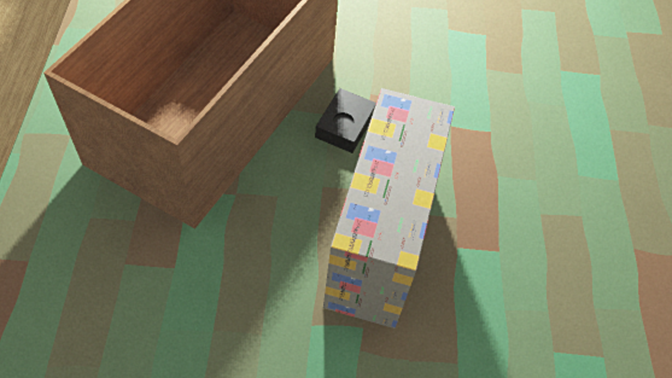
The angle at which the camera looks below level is 57°.
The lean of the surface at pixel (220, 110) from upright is 0°.
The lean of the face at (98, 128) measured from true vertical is 0°.
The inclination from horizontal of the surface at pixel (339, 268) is 90°.
